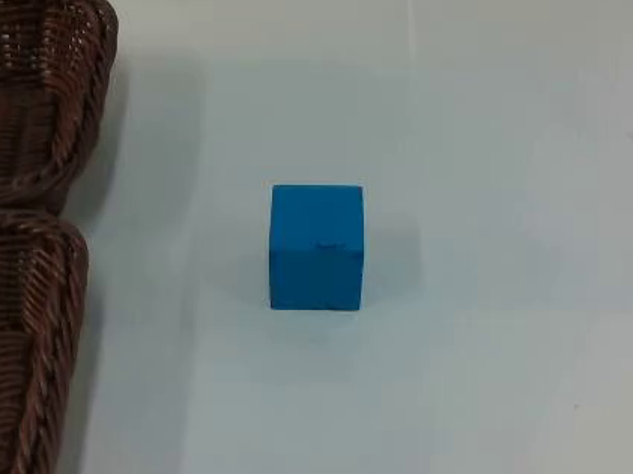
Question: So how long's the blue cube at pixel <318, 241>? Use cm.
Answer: 6.6 cm

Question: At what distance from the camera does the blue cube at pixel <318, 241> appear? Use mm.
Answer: 466 mm

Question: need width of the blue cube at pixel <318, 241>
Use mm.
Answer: 47 mm

